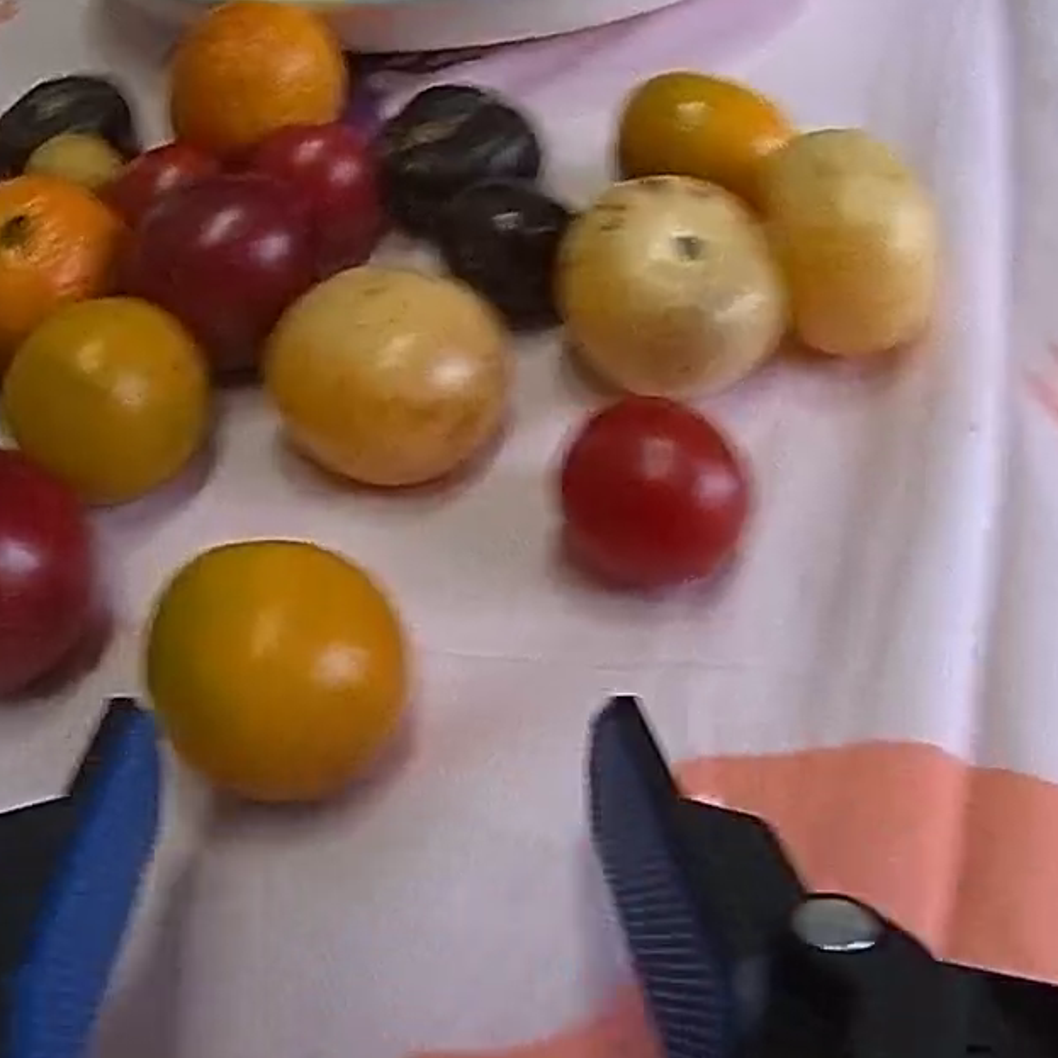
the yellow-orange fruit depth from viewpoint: 13 centimeters
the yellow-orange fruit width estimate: 4 centimeters
